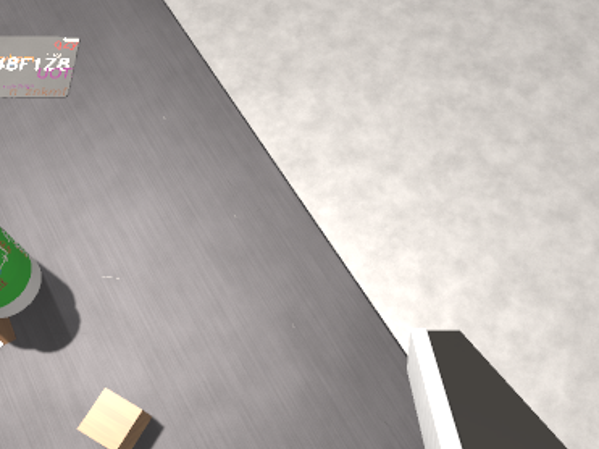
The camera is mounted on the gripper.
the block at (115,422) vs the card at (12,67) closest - The block
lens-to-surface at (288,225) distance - 38.6 centimeters
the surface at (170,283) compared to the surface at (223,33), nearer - The surface at (170,283)
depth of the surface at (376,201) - 145.5 centimeters
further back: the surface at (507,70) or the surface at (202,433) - The surface at (507,70)
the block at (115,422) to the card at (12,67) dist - 26.9 centimeters
